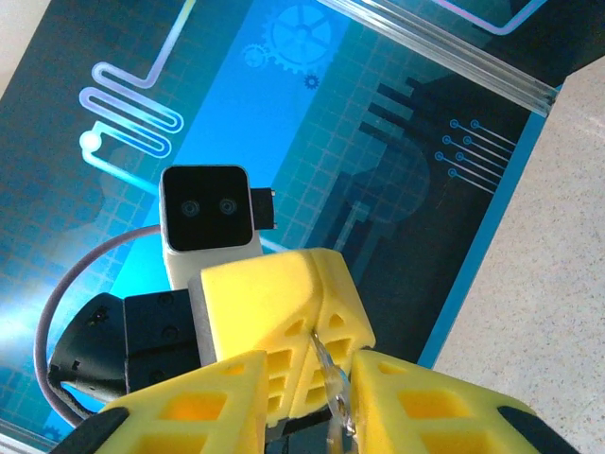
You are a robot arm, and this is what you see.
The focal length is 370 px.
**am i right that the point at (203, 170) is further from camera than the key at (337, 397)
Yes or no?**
yes

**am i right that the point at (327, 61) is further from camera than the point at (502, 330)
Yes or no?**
yes

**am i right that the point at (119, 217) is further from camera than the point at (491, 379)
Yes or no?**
yes

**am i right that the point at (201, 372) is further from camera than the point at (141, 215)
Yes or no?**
no

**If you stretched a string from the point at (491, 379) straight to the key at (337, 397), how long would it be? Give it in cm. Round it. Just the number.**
51

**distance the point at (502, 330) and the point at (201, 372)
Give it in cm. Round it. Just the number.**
56

